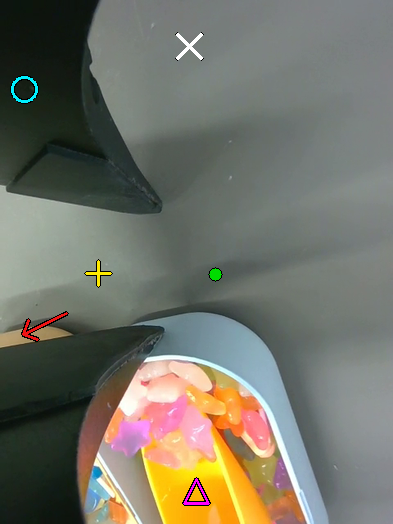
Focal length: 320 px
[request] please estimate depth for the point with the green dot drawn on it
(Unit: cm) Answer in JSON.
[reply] {"value_cm": 15.5}
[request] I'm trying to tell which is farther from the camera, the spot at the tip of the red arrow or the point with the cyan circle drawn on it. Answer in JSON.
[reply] {"value": "spot at the tip of the red arrow"}
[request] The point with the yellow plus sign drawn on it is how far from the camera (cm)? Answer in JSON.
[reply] {"value_cm": 17.3}
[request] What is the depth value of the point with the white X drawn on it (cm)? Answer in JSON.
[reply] {"value_cm": 11.9}
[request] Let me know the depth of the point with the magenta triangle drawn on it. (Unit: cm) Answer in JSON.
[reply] {"value_cm": 18.9}
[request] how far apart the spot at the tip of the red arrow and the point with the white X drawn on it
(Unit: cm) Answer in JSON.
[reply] {"value_cm": 17.2}
